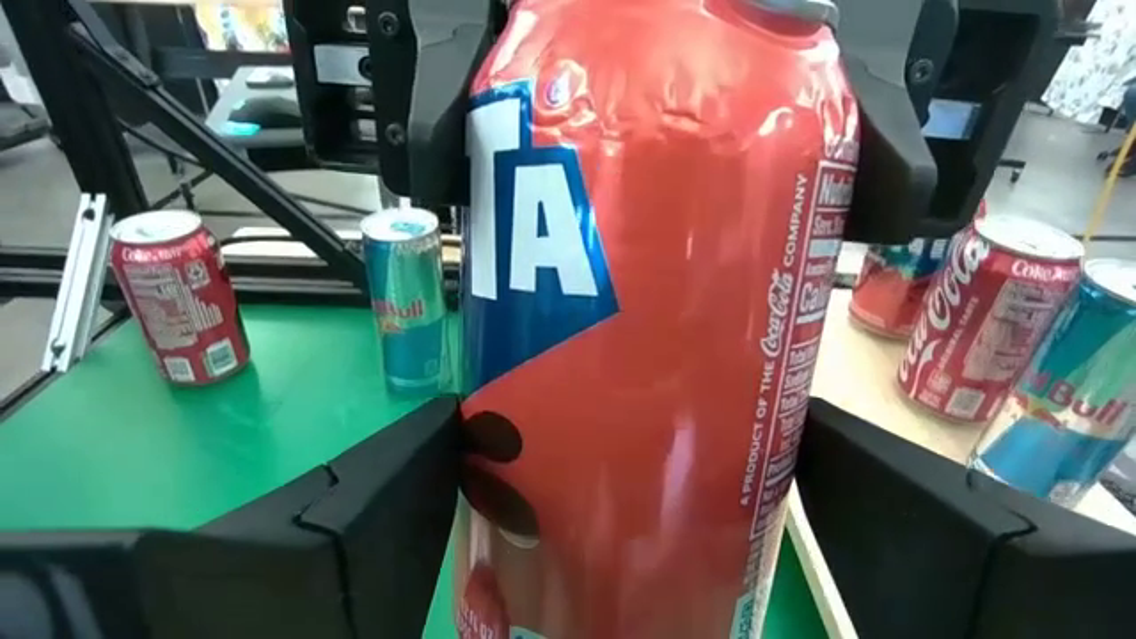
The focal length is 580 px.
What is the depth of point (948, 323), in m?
0.355
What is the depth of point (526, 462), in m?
0.087
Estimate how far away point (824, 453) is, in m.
0.092
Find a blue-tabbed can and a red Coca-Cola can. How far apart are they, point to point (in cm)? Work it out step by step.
Blue-tabbed can: at (400, 229), depth ~ 38.8 cm
Red Coca-Cola can: at (167, 263), depth ~ 38.5 cm
Difference in the image plane ~ 15.9 cm
Depth difference = 38.8 - 38.5 = 0.3 cm
Distance = sqrt(difference in the image plane**2 + depth difference**2) = sqrt(15.9**2 + 0.3**2) = 15.9 cm
